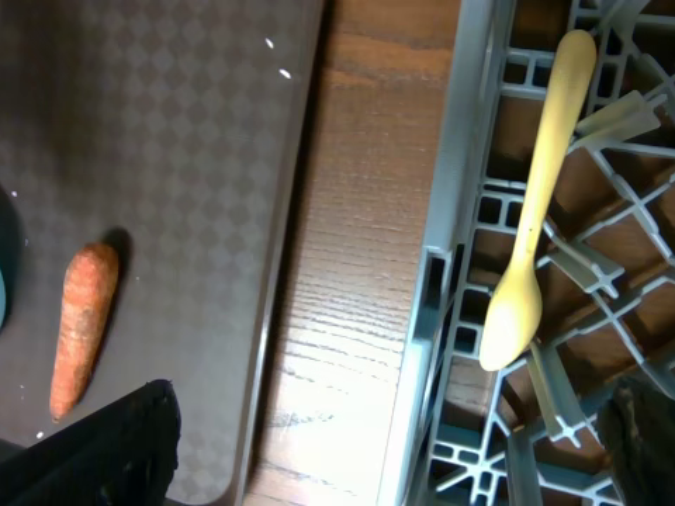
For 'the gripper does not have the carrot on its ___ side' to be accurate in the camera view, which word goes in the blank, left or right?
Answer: right
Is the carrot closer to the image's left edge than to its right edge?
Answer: yes
